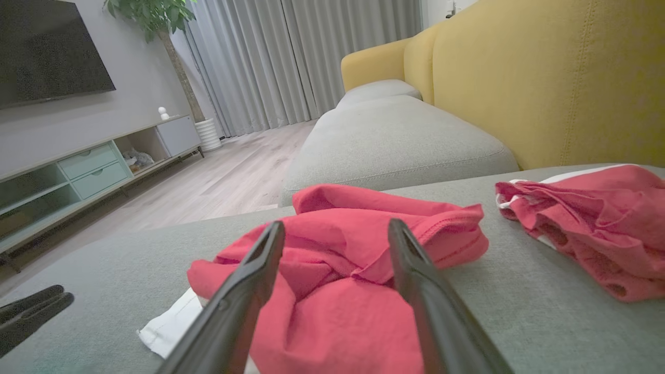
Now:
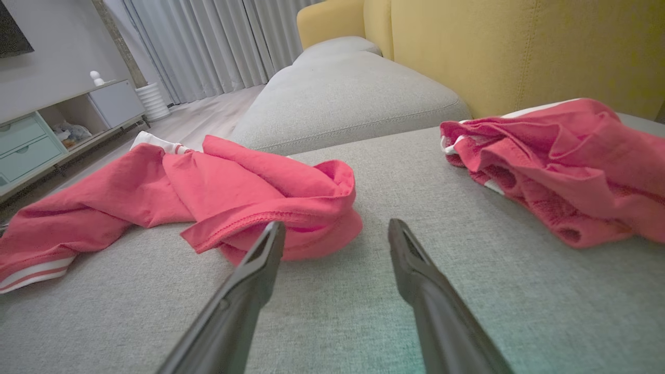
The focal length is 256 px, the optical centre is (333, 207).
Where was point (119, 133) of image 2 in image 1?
[176, 161]
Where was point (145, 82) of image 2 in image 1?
[203, 117]
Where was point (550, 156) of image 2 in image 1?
[597, 224]
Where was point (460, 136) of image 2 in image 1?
[514, 195]
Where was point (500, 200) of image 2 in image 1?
[552, 254]
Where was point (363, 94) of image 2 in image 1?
[410, 140]
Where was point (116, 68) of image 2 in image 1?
[179, 105]
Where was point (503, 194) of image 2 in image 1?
[555, 249]
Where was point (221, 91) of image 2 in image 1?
[267, 127]
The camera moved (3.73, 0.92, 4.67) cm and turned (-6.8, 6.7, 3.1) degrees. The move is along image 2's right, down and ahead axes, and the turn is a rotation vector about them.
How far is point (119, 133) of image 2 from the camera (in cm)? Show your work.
Same point in image 1: (176, 161)
Lens distortion: small
Without the rotation = (176, 161) rotated by (6.8, -6.7, -3.1) degrees = (122, 134)
Shift in x = 122 - 119 = 3 px, too small to triangulate
Depth ~ 251.9 cm
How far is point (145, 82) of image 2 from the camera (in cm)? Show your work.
Same point in image 1: (203, 117)
Lens distortion: small
Without the rotation = (203, 117) rotated by (6.8, -6.7, -3.1) degrees = (148, 82)
Shift in x = 148 - 145 = 3 px, too small to triangulate
Depth ~ 275.0 cm
